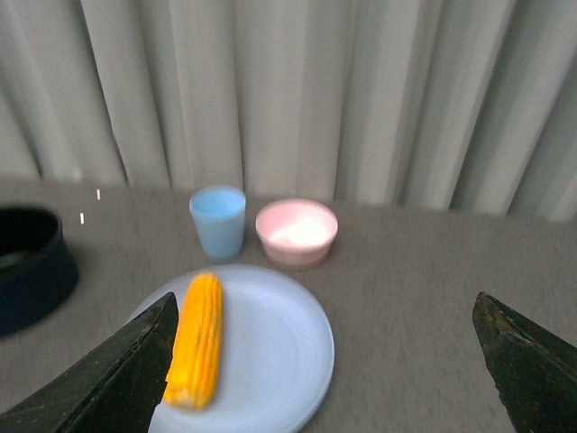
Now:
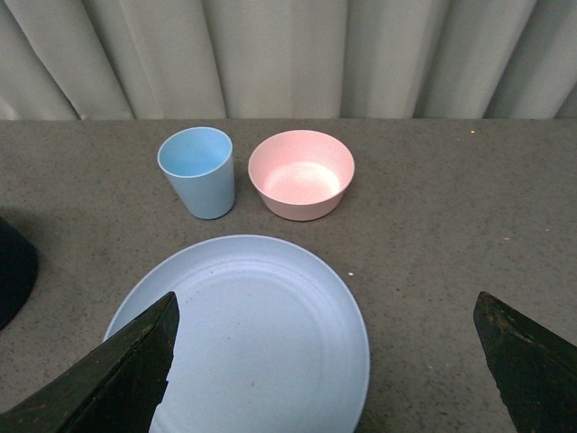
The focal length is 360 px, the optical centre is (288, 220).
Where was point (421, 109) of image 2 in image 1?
[399, 201]
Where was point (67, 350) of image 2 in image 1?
[91, 341]
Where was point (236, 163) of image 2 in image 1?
[246, 223]
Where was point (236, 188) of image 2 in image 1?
[244, 240]
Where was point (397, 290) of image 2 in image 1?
[364, 322]
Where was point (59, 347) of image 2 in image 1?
[85, 338]
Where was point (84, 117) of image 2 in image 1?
[132, 182]
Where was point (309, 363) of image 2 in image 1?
[286, 366]
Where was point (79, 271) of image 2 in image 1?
[110, 287]
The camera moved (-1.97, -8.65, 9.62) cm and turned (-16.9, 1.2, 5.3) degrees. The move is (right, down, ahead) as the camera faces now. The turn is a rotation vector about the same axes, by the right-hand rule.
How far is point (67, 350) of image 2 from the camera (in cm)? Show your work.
Same point in image 1: (91, 341)
Lens distortion: small
Corrected for the turn = (91, 341) rotated by (16.9, -1.2, -5.3) degrees = (100, 248)
Parallax in y = 248 - 350 = -102 px
Pixels from centre = 248 - 220 = 28 px
Depth = (focal length * move down - pixels from centre * move ahead) / parallax = (360 * (-8.65) - 28 * 9.62) / (-102) = (-3114 - 269.36) / (-102) = -3383.36 / (-102) = 33.2 cm
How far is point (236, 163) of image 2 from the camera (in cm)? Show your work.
Same point in image 1: (246, 223)
Lens distortion: small
Corrected for the turn = (246, 223) rotated by (16.9, -1.2, -5.3) degrees = (232, 118)
Parallax in y = 118 - 163 = -45 px
Pixels from centre = 118 - 220 = -102 px
Depth = (focal length * move down - pixels from centre * move ahead) / parallax = (360 * (-8.65) - (-102) * 9.62) / (-45) = (-3114 - (-981.24)) / (-45) = -2132.76 / (-45) = 47.4 cm
